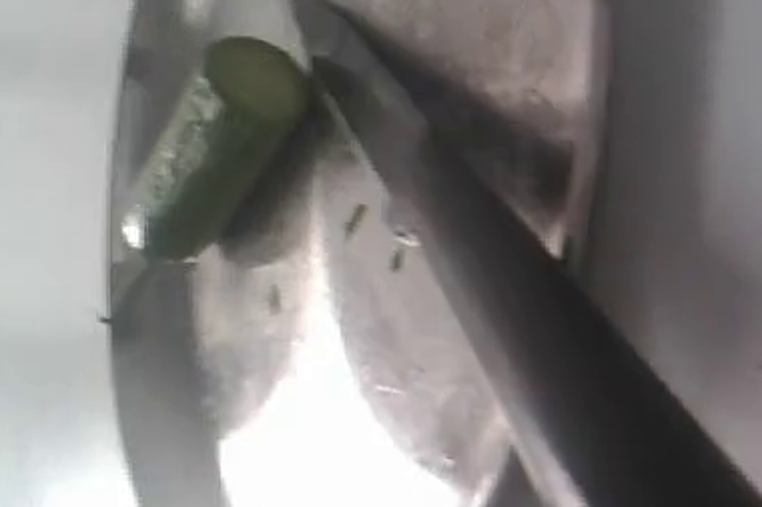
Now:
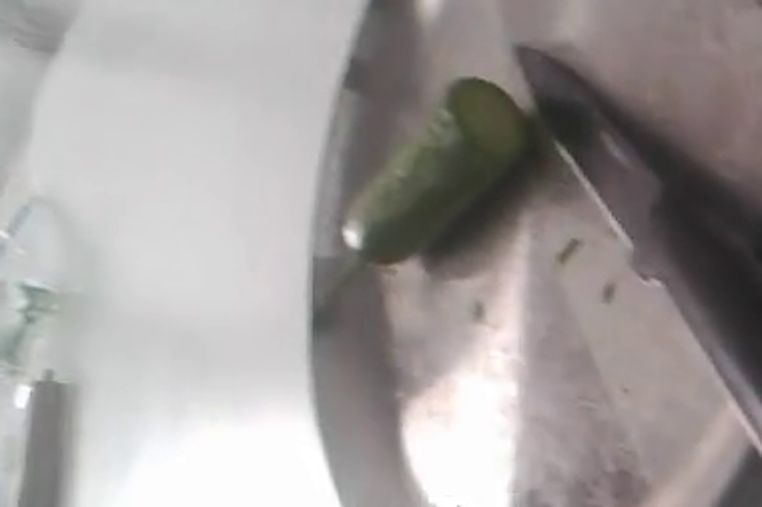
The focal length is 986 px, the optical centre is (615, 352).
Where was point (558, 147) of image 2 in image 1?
[330, 101]
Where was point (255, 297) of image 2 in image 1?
[81, 317]
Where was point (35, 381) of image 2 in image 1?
out of view
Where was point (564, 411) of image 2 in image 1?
[364, 400]
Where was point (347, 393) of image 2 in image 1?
[156, 409]
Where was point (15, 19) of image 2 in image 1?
out of view
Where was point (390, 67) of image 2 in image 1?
[166, 40]
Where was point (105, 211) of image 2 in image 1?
out of view
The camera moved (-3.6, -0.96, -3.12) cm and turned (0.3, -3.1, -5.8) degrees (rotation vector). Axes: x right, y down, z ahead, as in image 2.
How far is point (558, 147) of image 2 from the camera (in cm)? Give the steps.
In image 1: (330, 101)
Lens distortion: small
Without the rotation = (330, 101) rotated by (-0.3, 3.1, 5.8) degrees = (413, 85)
Disparity in x = 413 - 558 = -145 px
Pixels from centre = 413 - 615 = -202 px
Depth = (focal length * move right - pixels from centre * move ahead) / disparity = (986 * (-3.6) - (-202) * (-3.12)) / (-145) = (-3549.6 - 630.24) / (-145) = -4179.84 / (-145) = 28.8 cm
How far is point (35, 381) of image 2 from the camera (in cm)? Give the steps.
In image 1: out of view, so can't triangulate
Depth by eye ≈ 81.9 cm
